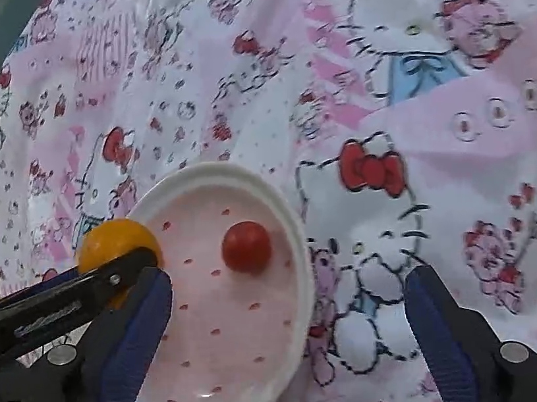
the red tomato physical width: 3.3cm.
